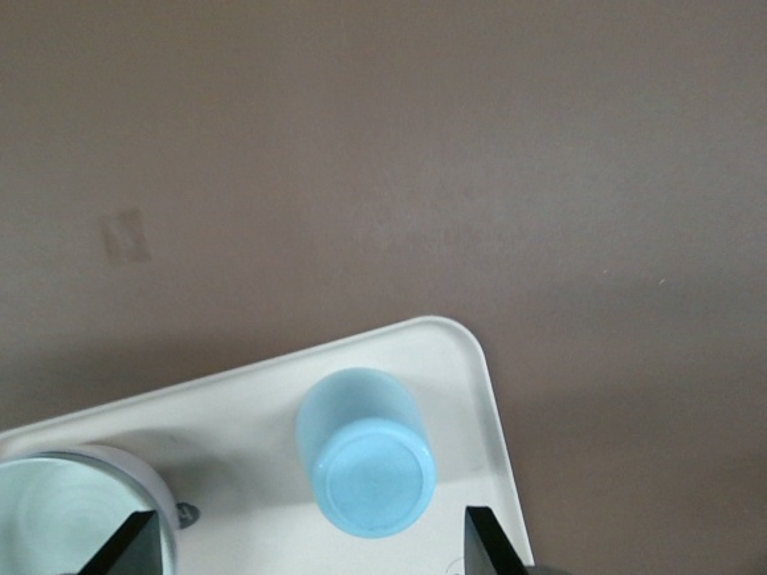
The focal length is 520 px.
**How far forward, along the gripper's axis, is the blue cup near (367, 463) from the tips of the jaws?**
Roughly 6.8 cm.

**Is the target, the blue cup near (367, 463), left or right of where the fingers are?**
Right.

